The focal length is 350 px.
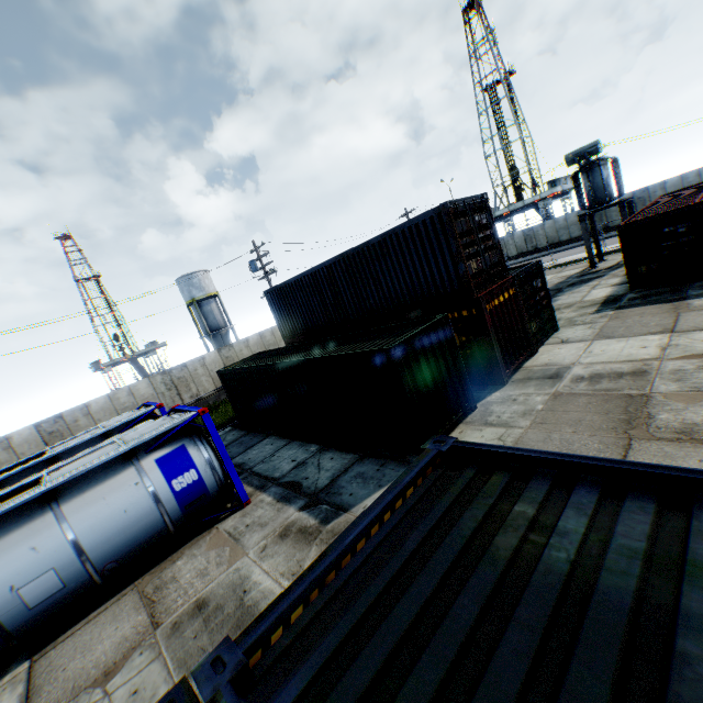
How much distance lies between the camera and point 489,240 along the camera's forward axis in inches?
472

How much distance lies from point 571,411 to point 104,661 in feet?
35.7

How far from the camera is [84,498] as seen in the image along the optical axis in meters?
7.79

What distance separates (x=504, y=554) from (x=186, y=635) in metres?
6.80

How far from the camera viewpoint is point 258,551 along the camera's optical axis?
774cm

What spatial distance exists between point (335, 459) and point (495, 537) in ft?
28.5

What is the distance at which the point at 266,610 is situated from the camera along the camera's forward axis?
2.25 metres

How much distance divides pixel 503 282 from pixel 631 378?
4.58 meters

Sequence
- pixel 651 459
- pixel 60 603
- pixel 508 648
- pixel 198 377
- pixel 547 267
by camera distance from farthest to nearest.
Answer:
pixel 547 267 > pixel 198 377 > pixel 60 603 > pixel 651 459 > pixel 508 648

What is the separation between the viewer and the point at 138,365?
2995 inches

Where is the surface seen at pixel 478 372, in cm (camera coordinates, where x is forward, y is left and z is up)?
(1190, -429, -73)

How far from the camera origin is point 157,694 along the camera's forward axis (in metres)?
5.36

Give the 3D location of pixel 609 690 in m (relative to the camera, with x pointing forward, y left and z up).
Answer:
(1.41, -1.03, -1.36)

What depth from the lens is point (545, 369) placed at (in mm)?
11344

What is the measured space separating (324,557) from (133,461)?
799cm

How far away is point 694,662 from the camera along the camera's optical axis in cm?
139

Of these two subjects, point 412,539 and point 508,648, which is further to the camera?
point 412,539

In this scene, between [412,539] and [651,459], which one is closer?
[412,539]

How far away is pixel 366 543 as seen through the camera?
8.74 feet

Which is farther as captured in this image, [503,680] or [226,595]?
[226,595]

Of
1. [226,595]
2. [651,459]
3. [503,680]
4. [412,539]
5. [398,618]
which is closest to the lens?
[503,680]

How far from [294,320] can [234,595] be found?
13.6 meters

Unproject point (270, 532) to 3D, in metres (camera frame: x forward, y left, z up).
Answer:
(8.28, 1.90, -4.26)
